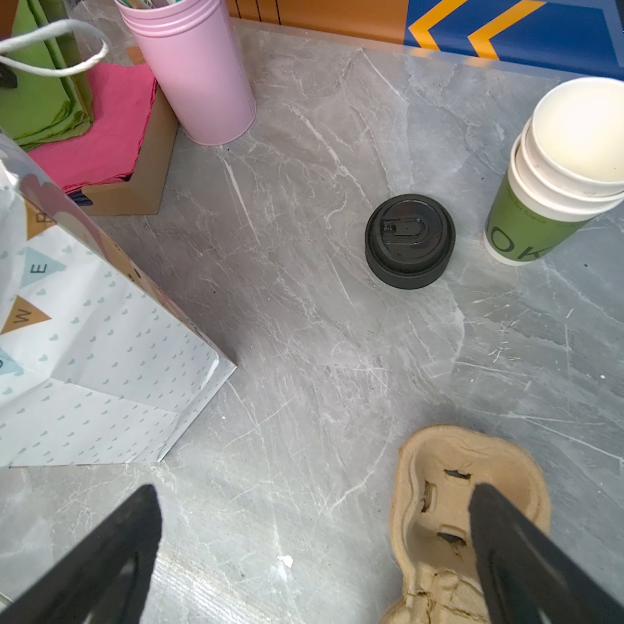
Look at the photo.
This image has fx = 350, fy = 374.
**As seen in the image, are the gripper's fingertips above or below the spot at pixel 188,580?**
above

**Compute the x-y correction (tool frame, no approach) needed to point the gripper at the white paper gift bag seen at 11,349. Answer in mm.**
127 millimeters to the left; 3 millimeters up

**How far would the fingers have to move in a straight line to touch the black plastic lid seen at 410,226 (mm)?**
approx. 296 millimeters

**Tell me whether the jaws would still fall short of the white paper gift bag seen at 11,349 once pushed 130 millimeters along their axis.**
nope

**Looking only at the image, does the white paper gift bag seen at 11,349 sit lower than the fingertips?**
nope

